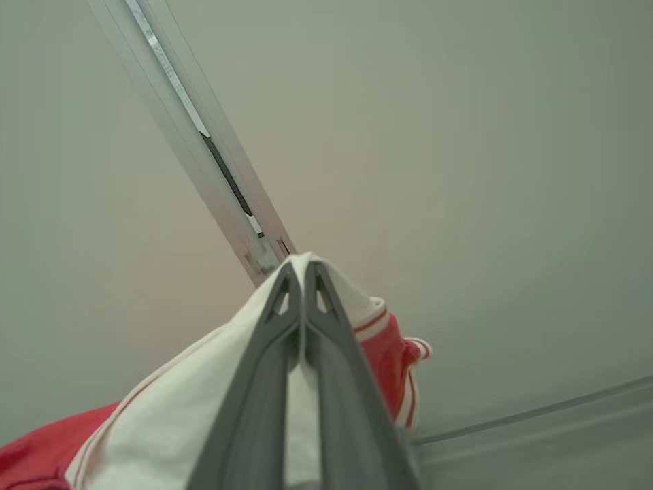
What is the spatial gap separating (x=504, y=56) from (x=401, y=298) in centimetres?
27.3

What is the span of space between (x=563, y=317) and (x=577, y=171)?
19.2 cm

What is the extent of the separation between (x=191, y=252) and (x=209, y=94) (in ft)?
0.599

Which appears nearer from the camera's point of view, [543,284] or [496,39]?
[496,39]

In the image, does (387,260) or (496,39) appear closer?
(496,39)

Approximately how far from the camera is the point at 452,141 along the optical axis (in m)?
0.351

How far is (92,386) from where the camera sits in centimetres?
46.8

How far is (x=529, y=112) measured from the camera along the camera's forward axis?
0.343 metres

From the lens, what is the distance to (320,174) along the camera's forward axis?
14.33 inches

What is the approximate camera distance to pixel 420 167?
361 mm

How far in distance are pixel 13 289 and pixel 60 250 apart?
4.26 inches

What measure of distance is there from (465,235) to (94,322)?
0.491 m

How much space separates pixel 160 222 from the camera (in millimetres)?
379

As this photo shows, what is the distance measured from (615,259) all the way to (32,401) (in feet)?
2.771

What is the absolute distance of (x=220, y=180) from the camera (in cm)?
36.7

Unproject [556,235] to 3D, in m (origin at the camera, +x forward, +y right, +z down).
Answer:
(0.394, 0.253, -0.010)

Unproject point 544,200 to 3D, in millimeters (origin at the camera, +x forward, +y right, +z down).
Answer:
(377, 230, -47)

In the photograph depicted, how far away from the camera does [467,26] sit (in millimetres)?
316

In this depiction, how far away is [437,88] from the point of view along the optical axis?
333 mm

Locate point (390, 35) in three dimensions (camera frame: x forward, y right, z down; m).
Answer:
(0.314, 0.058, -0.195)
